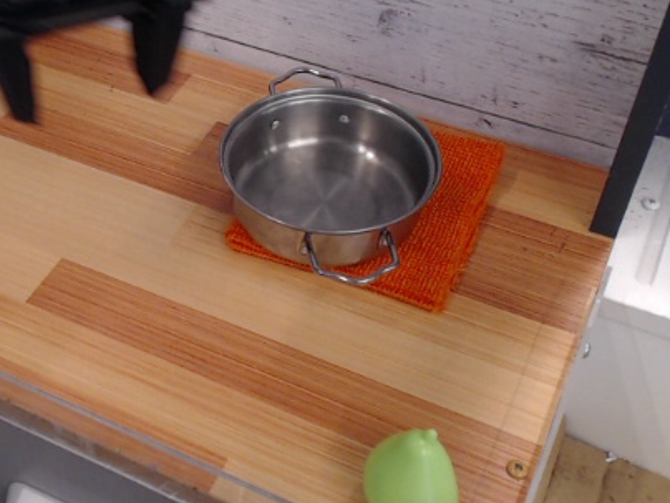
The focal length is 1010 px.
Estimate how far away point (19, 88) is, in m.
0.392
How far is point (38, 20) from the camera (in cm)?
38.3
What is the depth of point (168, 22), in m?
0.394
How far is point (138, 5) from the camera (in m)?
0.395
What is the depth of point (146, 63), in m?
0.420
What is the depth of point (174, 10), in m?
0.391
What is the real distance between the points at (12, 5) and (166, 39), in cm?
6.1
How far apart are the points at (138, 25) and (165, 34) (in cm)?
2.4
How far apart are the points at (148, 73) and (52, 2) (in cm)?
5.4
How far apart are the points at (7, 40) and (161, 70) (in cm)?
6.8
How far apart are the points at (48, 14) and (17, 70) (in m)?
0.025
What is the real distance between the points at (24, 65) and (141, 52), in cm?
5.9
